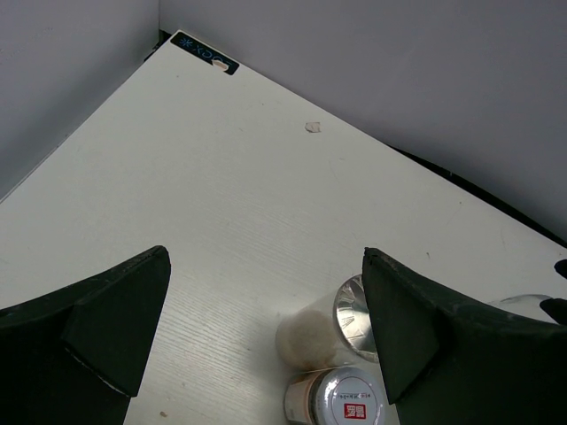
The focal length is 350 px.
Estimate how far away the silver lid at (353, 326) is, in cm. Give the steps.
Physical size ~ 5.5 cm
Edges: (344, 283), (360, 356)
Size in pixels = sqrt((360 - 344)**2 + (356 - 283)**2) = 75 px
Distance from the camera = focal length * physical size / size in pixels = 350 * 5.5 / 75 = 25.7 cm
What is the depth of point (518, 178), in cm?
61.4
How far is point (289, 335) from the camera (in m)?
0.363
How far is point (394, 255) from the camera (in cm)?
50.0
